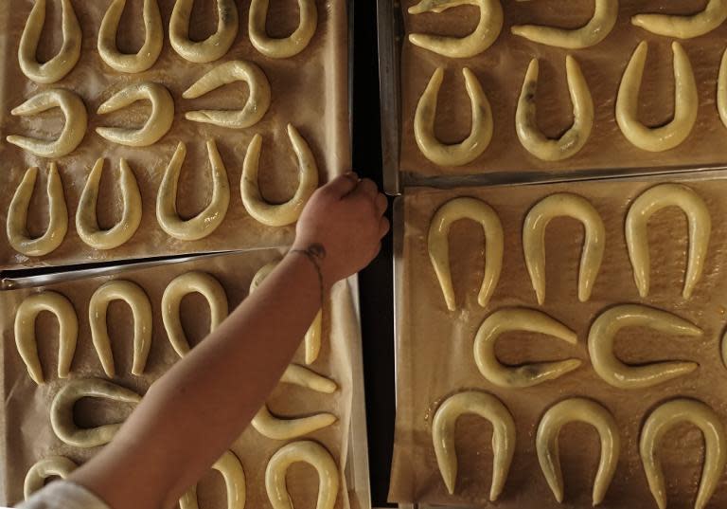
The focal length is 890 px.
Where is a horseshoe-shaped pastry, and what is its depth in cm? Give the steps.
Location: (642, 239)
Endpoints: (646, 296), (672, 184)
Apparent size = √((672 − 646)² + (296 − 184)²) = 115 px
Actual size ≈ 11.5 cm
Depth = focal length × actual size ÷ apparent size = 890 × 11.5 ÷ 115 = 89.0 cm
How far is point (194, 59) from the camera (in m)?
1.016
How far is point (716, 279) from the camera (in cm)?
89.1
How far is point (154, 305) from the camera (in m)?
1.019
